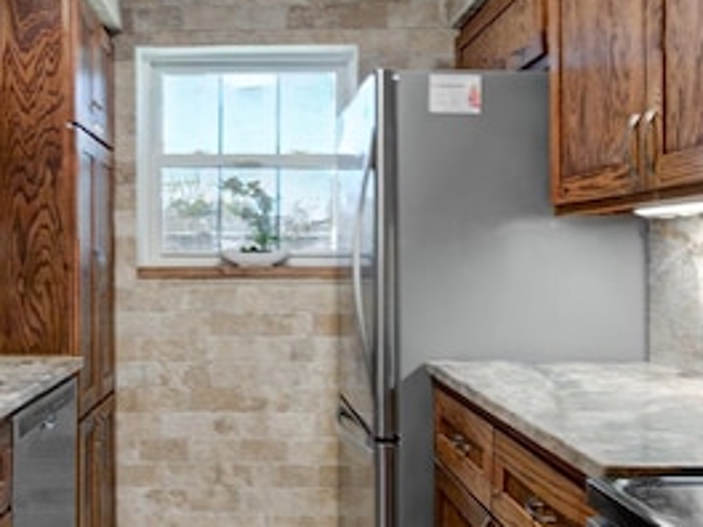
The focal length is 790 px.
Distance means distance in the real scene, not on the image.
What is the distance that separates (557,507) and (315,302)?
1.93 m

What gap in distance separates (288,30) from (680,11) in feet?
6.42

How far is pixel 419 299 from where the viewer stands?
234 cm

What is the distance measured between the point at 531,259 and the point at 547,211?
146 mm

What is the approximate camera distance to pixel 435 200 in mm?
2346

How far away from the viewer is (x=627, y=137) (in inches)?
74.6

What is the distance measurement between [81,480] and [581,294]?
1686 millimetres

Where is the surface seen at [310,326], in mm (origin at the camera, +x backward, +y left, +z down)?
(-3331, 191, 260)

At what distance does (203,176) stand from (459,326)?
5.15 ft

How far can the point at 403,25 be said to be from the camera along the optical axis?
11.2 ft

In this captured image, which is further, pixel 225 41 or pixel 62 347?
pixel 225 41

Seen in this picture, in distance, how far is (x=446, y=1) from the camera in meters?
3.43

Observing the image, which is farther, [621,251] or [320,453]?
[320,453]

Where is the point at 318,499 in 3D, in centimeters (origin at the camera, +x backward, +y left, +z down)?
(-334, 16, 98)

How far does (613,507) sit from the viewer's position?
120cm

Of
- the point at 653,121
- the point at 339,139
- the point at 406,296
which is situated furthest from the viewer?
the point at 339,139

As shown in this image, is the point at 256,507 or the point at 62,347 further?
the point at 256,507

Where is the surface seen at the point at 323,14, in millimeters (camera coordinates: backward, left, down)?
(-3362, 135, -1072)

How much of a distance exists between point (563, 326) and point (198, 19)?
197 centimetres

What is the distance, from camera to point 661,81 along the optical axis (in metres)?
1.77

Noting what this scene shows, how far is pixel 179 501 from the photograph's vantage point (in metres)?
3.27

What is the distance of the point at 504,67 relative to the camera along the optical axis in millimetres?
2823

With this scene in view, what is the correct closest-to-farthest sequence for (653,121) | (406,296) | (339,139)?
(653,121) → (406,296) → (339,139)
